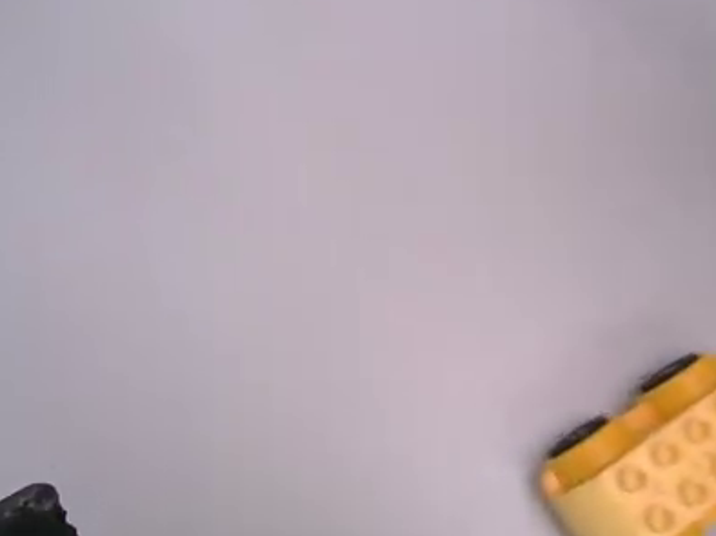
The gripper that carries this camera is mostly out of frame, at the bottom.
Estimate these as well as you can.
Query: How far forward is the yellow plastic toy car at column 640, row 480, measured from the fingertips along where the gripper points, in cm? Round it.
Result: 12 centimetres
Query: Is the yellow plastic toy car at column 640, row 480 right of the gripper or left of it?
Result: right
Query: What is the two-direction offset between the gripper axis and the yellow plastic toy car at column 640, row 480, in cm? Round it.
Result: 8 centimetres right, 11 centimetres down
